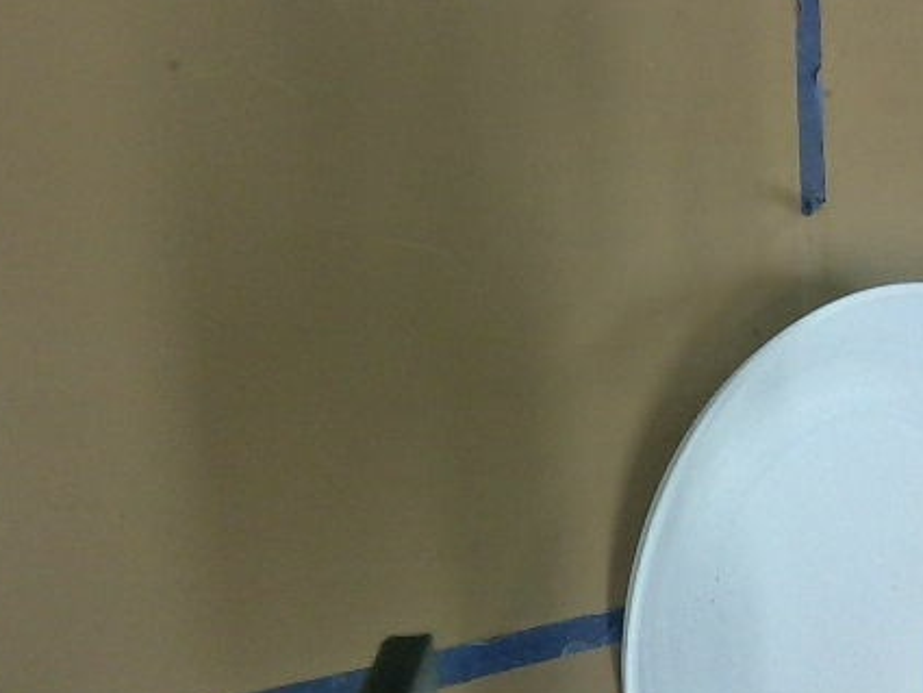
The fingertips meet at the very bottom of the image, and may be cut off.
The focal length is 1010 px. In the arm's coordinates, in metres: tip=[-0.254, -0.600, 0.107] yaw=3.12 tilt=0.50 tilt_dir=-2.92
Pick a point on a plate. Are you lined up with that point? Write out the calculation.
Plate: pixel (900, 474)
Where the gripper would land: (445, 539)
Error right in the picture ~ 0.154 m
Error up in the picture ~ 0.002 m
Picture right, in the arm's axes = (cos(yaw), sin(yaw)) = (cos(3.12), sin(3.12)) = (-1.000, 0.022)
Picture up, in the arm's axes = (-sin(yaw), cos(yaw)) = (-0.022, -1.000)
Move = error right * picture right + error up * picture up = 0.154 * (-1.000, 0.022) + 0.002 * (-0.022, -1.000) = (-0.154, 0.001) m
New position = tip + move = (-0.254, -0.600) + (-0.154, 0.001) = (-0.408, -0.599) m
Length of the move = sqrt((-0.154)**2 + 0.001**2) = 0.154 m
Lined up (within 0.02 m)? 0.154 >= 0.02, so no
